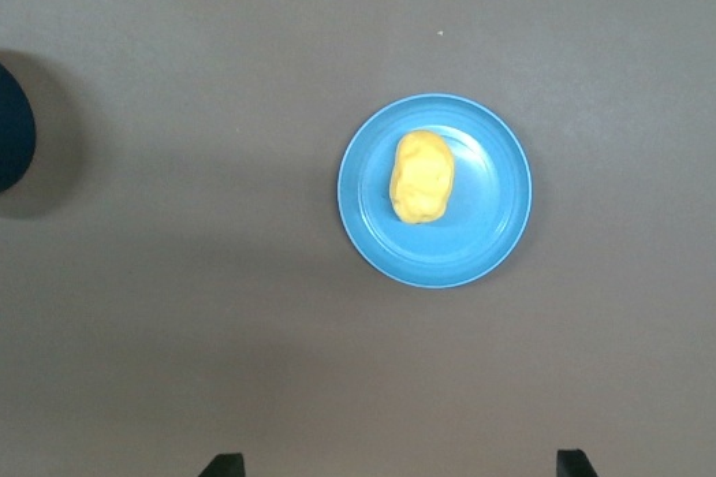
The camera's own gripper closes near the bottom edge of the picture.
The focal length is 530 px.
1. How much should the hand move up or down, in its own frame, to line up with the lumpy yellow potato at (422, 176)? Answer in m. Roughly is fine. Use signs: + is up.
0.11
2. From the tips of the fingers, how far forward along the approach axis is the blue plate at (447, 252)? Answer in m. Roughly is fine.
0.41
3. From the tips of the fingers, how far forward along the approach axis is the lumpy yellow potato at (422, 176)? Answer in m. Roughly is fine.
0.36
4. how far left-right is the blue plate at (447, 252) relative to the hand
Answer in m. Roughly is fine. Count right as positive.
0.03
